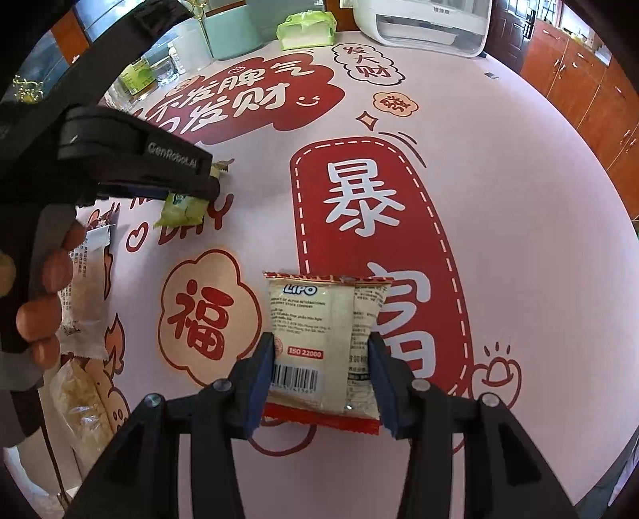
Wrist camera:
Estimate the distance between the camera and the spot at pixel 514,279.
Roughly 12.9 cm.
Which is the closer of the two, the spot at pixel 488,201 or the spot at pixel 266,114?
The spot at pixel 488,201.
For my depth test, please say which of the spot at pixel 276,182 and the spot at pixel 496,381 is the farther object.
The spot at pixel 276,182.
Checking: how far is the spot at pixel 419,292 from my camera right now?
Roughly 13.4 cm.
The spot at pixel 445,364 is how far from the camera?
Roughly 11.8 cm.
